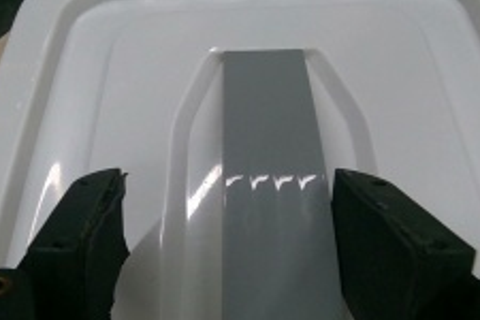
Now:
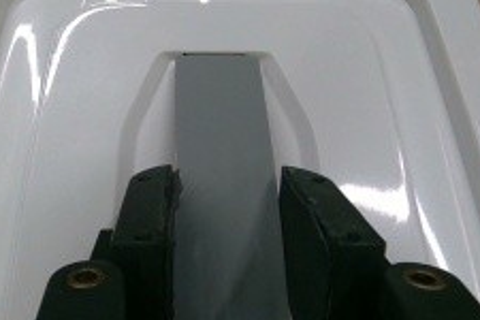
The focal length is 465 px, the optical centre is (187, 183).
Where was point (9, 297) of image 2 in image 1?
out of view
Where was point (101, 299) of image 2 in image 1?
on the gripper
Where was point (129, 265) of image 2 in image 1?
on the gripper
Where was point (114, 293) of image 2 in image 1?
on the gripper
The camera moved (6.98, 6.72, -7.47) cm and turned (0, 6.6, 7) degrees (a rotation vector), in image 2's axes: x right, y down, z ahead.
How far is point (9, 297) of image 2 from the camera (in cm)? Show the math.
In image 1: out of view, so can't triangulate
Estimated depth ≈ 13.5 cm
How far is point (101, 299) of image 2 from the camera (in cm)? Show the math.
In image 1: it moves with the camera, so can't triangulate
Estimated depth ≈ 6.7 cm
